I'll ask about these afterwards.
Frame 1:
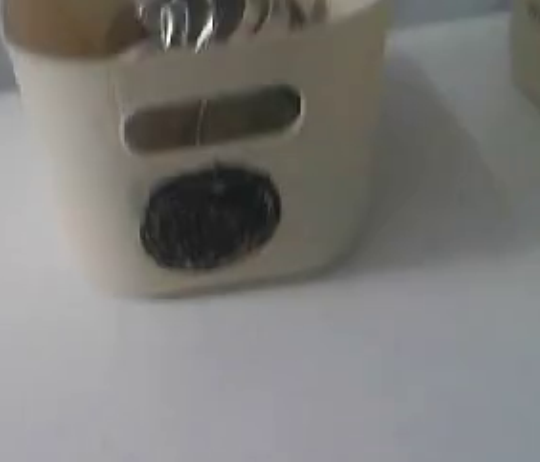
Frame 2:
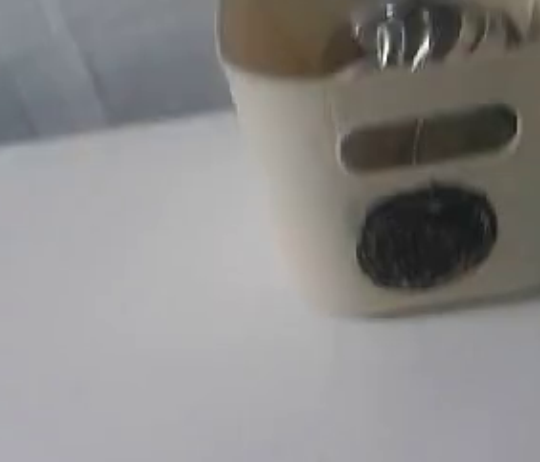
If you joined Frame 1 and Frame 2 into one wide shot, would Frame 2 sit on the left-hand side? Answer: Yes.
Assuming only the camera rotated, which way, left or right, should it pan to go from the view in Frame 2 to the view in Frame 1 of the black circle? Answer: Right.
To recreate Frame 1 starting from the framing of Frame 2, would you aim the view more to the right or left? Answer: Right.
